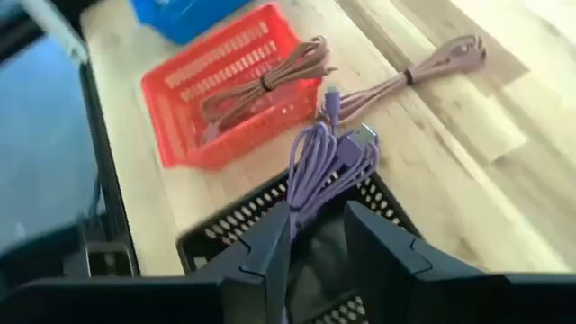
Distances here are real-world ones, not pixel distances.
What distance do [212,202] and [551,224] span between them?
280mm

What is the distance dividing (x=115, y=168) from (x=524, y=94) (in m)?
0.42

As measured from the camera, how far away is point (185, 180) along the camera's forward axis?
0.30 meters

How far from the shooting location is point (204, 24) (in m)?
0.36

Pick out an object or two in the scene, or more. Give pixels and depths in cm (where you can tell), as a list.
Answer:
- pink cable (406, 76)
- black basket (236, 224): 23.8 cm
- red basket (199, 117): 32.4 cm
- bundled purple USB cable (326, 166)

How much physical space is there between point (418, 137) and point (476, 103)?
5.8cm

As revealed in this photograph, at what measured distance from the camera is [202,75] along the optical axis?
31.2cm

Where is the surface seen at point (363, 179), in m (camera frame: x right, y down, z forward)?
(0.049, 0.012, 0.203)

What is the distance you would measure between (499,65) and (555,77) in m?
0.04

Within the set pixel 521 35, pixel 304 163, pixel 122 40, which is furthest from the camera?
pixel 122 40

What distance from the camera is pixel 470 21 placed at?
0.28 meters

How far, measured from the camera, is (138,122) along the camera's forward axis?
35.0 cm

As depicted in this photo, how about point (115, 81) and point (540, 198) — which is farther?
point (115, 81)

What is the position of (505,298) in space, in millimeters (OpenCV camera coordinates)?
(27, 17, 36)

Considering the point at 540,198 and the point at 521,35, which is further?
the point at 521,35

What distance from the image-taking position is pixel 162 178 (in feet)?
1.03

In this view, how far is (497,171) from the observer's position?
232 millimetres

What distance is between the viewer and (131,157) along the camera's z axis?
334 mm
